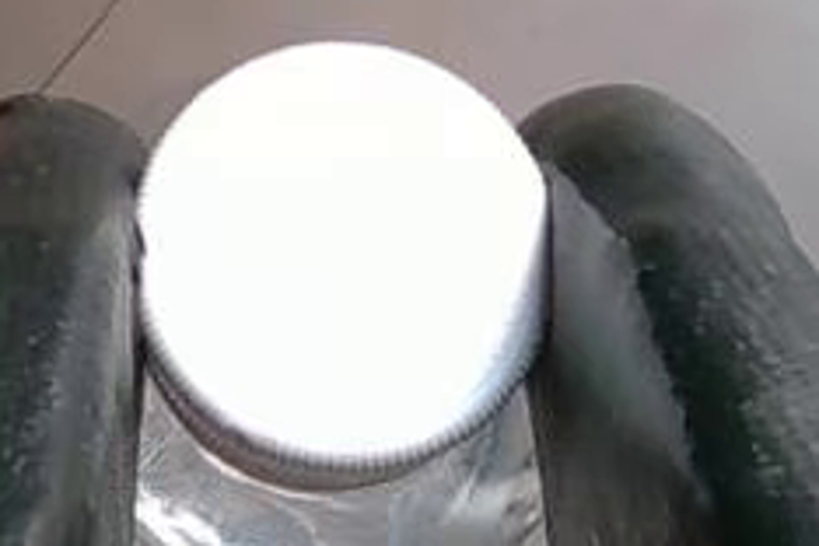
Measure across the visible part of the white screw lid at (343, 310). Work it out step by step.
True size ~ 2.8 cm
Endpoints: (343, 43), (343, 481)
Apparent size = 481 - 43 = 438 px
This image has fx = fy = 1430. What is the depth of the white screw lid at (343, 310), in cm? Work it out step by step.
Distance = focal length * true size / apparent size = 1430 * 2.8 / 438 = 9.1 cm
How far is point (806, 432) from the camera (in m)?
0.060
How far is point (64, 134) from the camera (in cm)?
8.9
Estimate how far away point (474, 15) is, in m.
0.648
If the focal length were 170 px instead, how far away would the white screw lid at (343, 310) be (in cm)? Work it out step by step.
Distance = focal length * true size / apparent size = 170 * 2.8 / 438 = 1.1 cm
